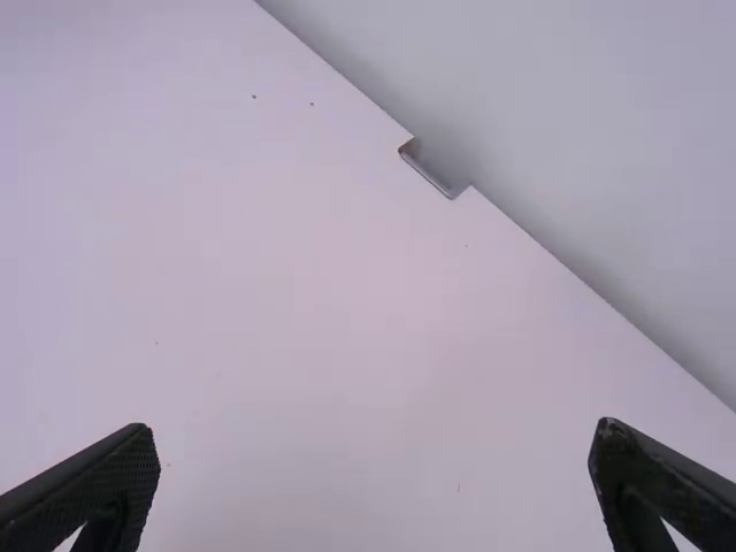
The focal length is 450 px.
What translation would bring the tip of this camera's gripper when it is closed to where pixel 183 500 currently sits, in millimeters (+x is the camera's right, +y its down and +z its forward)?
(-94, 75, 129)

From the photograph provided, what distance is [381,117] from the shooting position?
406 mm

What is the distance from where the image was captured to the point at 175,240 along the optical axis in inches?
11.39

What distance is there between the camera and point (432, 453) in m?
0.272

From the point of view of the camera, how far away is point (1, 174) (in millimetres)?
277

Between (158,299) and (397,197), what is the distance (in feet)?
0.634

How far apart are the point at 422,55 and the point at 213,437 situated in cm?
33.3

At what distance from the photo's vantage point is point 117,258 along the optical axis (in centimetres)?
27.3

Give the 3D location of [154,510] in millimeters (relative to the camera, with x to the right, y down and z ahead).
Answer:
(-105, 112, 218)

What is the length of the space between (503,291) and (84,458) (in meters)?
0.314

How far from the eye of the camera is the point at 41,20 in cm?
34.5

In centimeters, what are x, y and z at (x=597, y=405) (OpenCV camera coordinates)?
(16.4, 9.0, 32.3)

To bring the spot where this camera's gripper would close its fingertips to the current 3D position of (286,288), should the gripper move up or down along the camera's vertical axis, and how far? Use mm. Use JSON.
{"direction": "up", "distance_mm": 30}

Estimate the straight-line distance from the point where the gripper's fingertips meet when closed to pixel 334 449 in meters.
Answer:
0.174

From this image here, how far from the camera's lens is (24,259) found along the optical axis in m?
0.257

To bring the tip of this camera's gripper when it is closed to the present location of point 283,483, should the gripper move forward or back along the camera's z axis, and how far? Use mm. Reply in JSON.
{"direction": "forward", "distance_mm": 146}

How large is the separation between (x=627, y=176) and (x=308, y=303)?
0.248m

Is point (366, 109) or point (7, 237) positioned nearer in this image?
point (7, 237)

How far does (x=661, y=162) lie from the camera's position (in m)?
0.309

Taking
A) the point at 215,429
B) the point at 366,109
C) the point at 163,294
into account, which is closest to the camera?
the point at 215,429

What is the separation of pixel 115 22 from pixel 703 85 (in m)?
0.432

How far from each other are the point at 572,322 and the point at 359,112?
0.253 m

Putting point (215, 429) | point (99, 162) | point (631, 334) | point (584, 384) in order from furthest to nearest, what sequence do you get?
1. point (631, 334)
2. point (584, 384)
3. point (99, 162)
4. point (215, 429)

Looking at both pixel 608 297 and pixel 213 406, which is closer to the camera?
pixel 213 406

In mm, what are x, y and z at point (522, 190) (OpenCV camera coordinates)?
(133, -79, 392)

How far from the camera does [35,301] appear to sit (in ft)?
0.812
